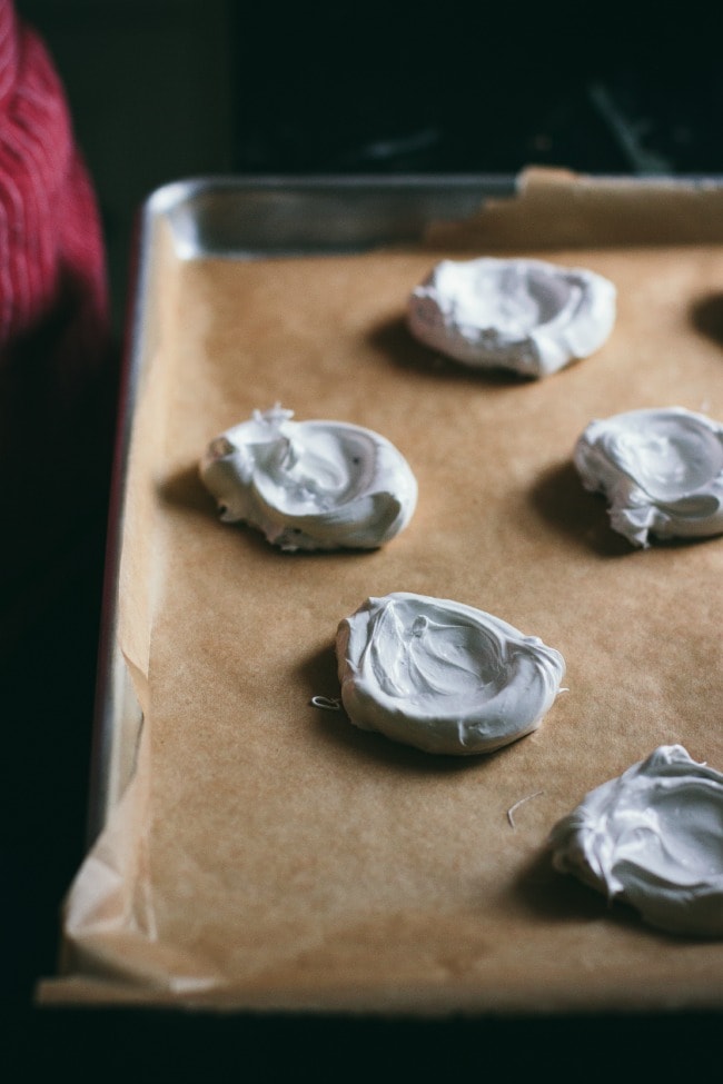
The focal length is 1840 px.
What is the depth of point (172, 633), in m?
0.710
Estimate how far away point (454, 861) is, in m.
0.629
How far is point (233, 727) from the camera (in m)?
0.673
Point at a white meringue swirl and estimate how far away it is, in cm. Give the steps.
Location: (443, 674)
Endpoints: (336, 652), (554, 698)
Size in pixels = √((554 - 336)² + (698 - 652)²) = 223 px
Real size ≈ 8.2 cm
Distance = focal length × real size / size in pixels = 1840 × 8.2 / 223 = 67.7 cm
